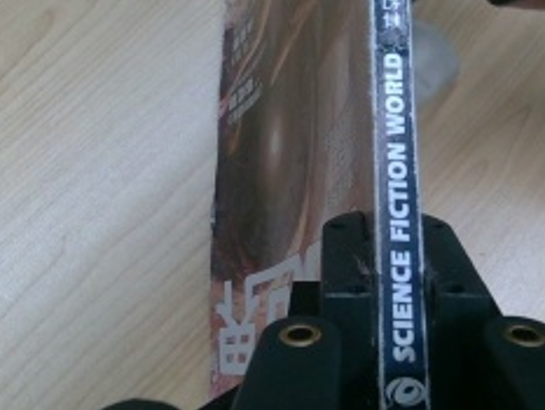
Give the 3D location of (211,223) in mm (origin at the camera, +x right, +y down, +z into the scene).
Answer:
(-29, 9, 258)

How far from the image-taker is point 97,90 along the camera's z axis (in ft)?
0.90

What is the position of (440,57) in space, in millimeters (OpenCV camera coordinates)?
(101, -88, 297)

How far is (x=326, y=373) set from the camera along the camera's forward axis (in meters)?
0.07

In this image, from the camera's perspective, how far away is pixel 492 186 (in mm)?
276

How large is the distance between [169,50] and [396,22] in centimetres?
21.0

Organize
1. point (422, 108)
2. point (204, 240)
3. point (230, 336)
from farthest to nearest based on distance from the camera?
point (422, 108) > point (204, 240) > point (230, 336)

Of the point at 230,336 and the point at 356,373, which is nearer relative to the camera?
the point at 356,373

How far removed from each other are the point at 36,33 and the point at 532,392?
29.0 cm

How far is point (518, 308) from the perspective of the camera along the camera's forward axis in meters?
0.26

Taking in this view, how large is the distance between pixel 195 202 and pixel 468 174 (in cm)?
15.0

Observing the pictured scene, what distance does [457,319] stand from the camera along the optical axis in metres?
0.08

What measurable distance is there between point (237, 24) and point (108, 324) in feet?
0.55

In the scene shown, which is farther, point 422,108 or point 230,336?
point 422,108

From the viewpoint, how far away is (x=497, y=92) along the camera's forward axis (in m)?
0.29

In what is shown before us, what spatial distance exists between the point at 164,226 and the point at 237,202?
0.124ft

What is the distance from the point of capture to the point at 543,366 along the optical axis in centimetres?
6.2

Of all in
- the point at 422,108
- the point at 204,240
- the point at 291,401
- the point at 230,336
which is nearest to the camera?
the point at 291,401

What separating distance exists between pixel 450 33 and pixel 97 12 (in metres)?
0.20

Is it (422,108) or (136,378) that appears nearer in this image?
(136,378)

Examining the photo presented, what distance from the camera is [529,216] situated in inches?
10.73

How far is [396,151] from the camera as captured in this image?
0.09 m

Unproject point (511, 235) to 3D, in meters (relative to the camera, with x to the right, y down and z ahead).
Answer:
(0.133, 0.017, 0.269)
